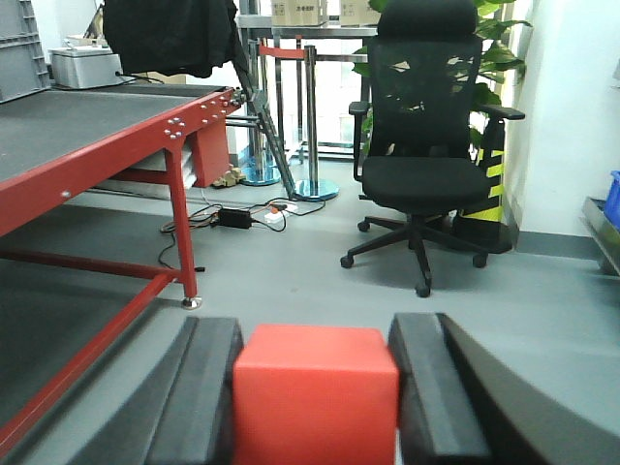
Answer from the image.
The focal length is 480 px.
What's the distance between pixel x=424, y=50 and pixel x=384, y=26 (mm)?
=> 204 millimetres
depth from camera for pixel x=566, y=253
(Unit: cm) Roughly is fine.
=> 216 centimetres
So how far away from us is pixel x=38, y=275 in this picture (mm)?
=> 2125 millimetres
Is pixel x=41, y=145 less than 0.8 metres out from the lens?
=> nope
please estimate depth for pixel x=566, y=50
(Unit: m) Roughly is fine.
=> 1.88 metres
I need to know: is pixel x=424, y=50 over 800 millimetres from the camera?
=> yep
